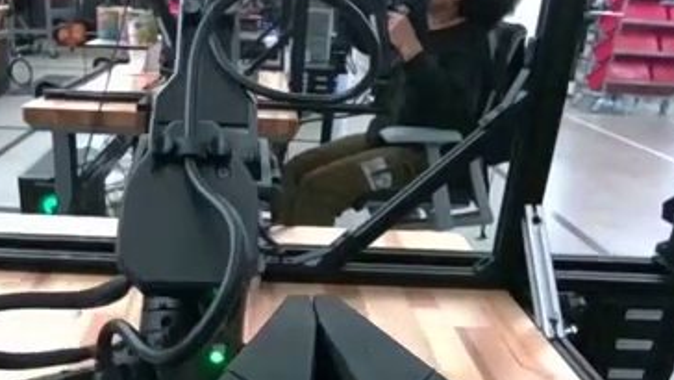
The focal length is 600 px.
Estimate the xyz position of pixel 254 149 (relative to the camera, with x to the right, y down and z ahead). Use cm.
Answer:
(-4.7, -2.3, 33.7)

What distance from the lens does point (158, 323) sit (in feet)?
0.930

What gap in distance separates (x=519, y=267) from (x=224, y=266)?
1.901 ft

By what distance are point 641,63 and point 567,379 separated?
6.083 metres

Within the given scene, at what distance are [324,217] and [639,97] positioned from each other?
16.664 feet

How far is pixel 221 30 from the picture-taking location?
15.05 inches

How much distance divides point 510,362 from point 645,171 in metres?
4.475

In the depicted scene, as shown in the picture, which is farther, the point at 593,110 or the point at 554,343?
the point at 593,110

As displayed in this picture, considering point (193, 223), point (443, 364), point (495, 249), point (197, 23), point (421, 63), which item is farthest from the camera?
point (421, 63)

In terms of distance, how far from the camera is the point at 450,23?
200.9 centimetres

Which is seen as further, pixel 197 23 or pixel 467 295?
pixel 467 295

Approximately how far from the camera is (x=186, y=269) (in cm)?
24.2

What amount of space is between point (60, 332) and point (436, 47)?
1.667 metres

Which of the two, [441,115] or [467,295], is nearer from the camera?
[467,295]

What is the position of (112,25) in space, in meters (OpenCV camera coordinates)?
(-0.821, -0.600, 2.123)

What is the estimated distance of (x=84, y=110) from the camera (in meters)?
1.684

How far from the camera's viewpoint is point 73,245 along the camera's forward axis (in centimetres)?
73.9

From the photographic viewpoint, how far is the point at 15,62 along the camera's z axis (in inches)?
220.72

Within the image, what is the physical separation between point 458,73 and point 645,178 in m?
2.920

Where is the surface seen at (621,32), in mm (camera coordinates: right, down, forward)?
(2558, -1424, 5878)

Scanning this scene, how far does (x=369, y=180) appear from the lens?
221.8 centimetres

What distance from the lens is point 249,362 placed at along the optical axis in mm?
74

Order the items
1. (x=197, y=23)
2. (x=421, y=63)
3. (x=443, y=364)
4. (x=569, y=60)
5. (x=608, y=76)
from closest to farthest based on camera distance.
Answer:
1. (x=197, y=23)
2. (x=443, y=364)
3. (x=569, y=60)
4. (x=421, y=63)
5. (x=608, y=76)
